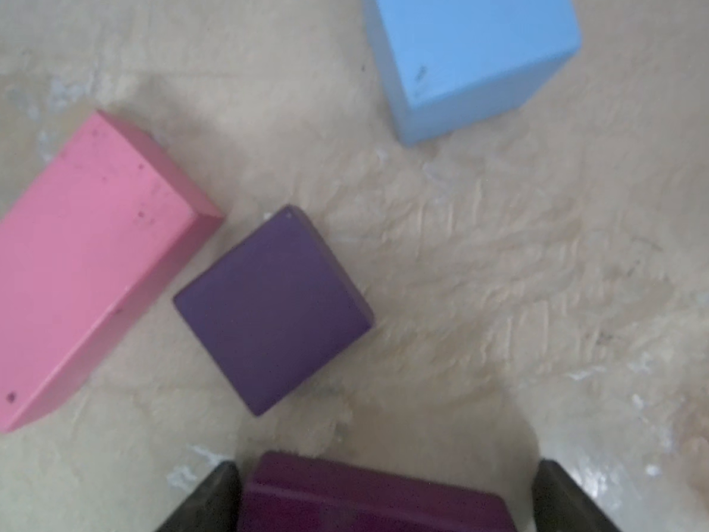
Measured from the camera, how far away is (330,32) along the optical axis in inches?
3.79

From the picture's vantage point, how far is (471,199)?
0.311 feet

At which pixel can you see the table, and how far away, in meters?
[505,282], 0.095 meters

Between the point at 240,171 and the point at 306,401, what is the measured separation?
0.055 m

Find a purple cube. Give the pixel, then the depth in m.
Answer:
(271, 310), 0.085 m

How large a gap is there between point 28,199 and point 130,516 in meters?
0.074

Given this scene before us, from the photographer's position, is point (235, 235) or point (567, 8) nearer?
point (567, 8)

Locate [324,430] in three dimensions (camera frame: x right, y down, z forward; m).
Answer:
(-0.007, 0.038, 0.101)

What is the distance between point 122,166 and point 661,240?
122 mm

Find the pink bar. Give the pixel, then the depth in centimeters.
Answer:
(59, 273), 8.9 centimeters

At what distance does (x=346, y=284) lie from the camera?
0.086 m

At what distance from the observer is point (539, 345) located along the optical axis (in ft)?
0.311

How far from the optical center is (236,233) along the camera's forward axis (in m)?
0.101

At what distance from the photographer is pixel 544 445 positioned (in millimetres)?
96

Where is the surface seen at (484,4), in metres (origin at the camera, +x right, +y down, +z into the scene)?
(0.022, -0.040, 0.064)

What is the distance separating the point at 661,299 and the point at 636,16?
0.208 ft

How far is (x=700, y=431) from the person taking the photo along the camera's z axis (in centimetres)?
9.2

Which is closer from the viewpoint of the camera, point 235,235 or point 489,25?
point 489,25

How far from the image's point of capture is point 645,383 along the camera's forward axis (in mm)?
93
